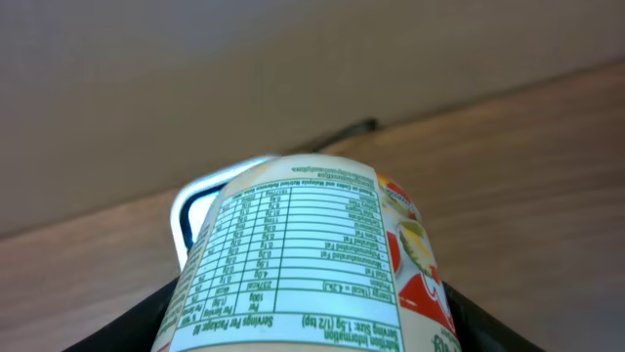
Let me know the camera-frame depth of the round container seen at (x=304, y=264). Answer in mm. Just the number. 60
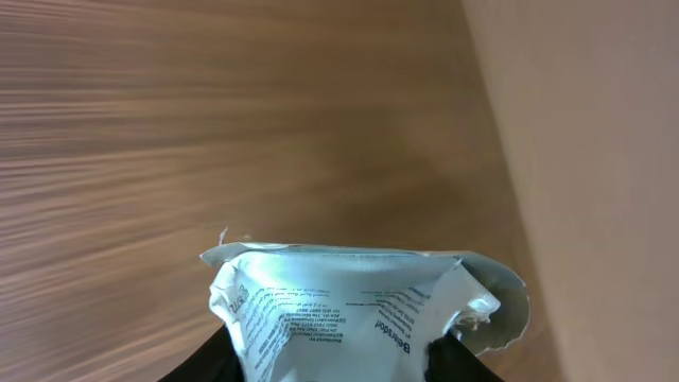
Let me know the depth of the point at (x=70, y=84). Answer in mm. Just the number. 162
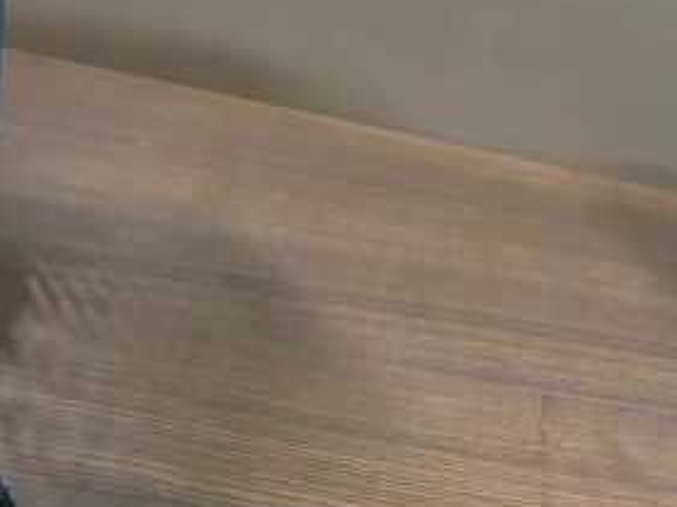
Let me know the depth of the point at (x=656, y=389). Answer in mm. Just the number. 399
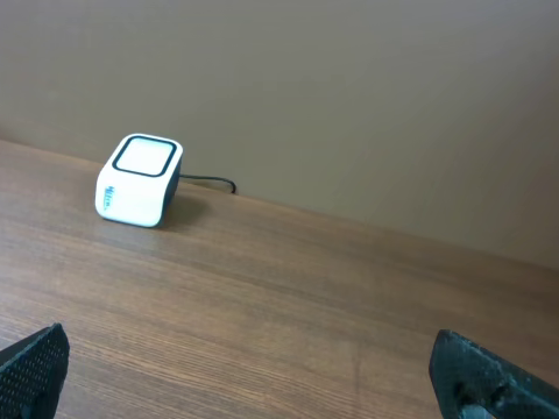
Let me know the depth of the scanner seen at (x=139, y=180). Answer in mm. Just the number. 467
